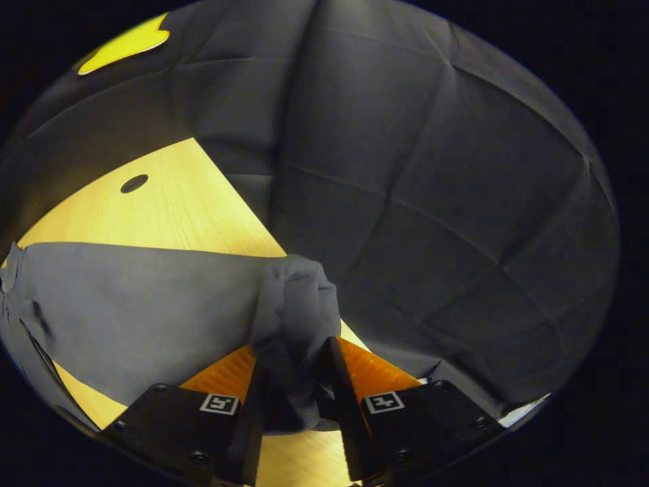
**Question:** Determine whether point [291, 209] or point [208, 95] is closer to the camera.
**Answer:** point [208, 95]

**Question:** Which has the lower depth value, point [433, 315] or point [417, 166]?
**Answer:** point [417, 166]

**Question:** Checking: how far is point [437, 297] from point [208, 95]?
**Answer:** 66.8 centimeters

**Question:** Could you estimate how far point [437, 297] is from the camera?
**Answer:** 43.3 centimeters

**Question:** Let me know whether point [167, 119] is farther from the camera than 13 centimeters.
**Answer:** yes

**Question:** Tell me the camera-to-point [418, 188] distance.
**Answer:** 32.0 centimeters

